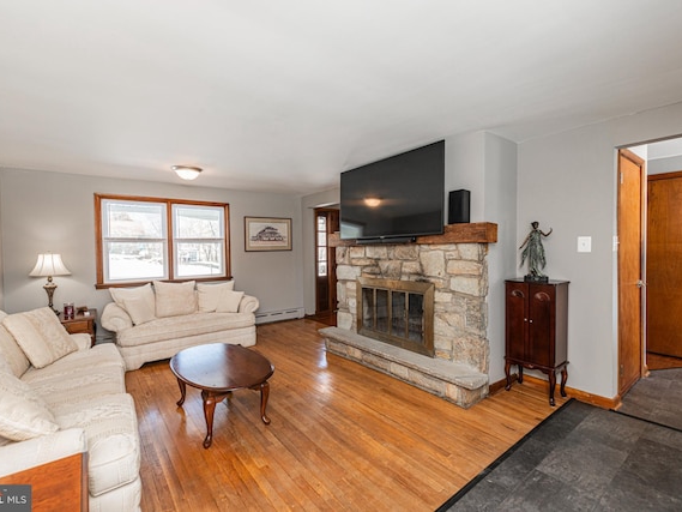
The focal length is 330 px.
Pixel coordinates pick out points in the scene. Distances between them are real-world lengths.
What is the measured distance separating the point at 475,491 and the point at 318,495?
86 centimetres

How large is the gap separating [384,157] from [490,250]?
151 cm

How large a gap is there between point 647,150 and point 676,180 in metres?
0.57

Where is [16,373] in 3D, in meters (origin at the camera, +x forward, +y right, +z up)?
(2.24, -2.24, -0.81)

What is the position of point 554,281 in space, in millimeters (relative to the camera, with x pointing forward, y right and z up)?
(3011, 1882, -222)

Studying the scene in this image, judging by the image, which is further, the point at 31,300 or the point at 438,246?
the point at 31,300

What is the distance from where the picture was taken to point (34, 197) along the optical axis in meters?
3.98

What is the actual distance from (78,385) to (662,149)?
18.7ft

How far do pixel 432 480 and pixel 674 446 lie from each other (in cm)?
170

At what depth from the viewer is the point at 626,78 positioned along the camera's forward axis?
206 cm

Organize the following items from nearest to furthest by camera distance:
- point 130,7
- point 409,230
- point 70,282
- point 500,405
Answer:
1. point 130,7
2. point 500,405
3. point 409,230
4. point 70,282

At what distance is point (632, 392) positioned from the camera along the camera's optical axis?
3083 mm

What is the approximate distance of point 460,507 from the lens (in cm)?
173

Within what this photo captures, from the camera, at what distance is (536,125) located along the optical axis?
9.30 ft

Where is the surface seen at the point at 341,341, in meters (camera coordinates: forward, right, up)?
(3.93, -0.01, -1.00)

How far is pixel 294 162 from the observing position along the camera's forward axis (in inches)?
152

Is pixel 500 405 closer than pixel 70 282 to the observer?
Yes

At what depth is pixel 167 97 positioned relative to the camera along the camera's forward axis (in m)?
2.17

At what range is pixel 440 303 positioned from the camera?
3223mm

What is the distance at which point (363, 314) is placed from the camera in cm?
411

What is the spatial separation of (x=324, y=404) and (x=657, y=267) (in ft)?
13.4

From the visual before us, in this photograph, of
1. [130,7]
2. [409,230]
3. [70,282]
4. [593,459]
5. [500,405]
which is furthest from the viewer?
[70,282]

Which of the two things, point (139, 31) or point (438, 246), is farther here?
point (438, 246)
